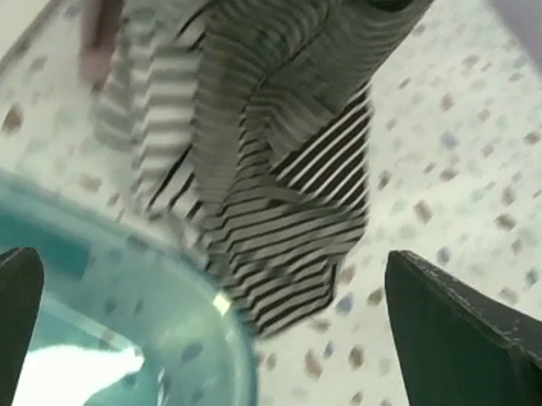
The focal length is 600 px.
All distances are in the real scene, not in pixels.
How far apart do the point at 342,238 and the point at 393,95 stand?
20.9cm

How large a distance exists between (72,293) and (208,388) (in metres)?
0.117

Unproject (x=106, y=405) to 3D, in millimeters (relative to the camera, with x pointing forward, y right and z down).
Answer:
(391, -108, 132)

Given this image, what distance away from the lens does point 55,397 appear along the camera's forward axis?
0.381 metres

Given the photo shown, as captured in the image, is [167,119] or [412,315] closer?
[412,315]

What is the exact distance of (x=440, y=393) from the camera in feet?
0.371

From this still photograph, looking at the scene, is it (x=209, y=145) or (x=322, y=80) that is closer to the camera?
(x=322, y=80)

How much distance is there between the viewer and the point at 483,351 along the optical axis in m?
0.094

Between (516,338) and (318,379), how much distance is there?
1.244ft

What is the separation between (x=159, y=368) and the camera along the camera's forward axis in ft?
1.362

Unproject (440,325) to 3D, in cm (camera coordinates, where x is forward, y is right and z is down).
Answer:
(11.2, 3.1, 2.3)

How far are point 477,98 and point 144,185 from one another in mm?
425

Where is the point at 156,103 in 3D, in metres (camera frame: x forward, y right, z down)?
(0.410, -0.080, -0.070)

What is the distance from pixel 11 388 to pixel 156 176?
312mm

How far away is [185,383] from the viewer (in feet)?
1.313

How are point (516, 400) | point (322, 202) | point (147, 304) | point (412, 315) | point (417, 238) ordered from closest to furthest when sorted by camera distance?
point (516, 400), point (412, 315), point (147, 304), point (322, 202), point (417, 238)

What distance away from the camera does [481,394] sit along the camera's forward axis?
0.095m

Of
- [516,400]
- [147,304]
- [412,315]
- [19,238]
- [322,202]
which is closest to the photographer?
[516,400]

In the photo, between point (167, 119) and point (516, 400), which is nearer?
point (516, 400)

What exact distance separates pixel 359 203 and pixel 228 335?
18.7cm

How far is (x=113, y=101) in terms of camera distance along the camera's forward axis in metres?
0.455

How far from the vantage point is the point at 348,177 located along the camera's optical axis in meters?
0.493

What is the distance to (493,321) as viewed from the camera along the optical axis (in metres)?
0.100
